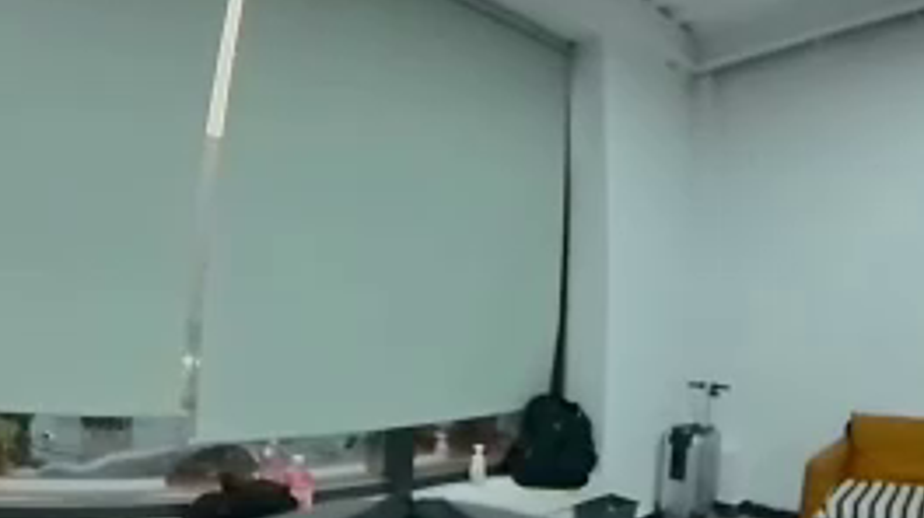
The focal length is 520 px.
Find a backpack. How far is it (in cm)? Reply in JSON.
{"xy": [558, 456], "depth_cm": 212.8}
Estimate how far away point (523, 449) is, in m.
2.173
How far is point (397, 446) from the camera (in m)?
1.966
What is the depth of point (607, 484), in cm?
227.2
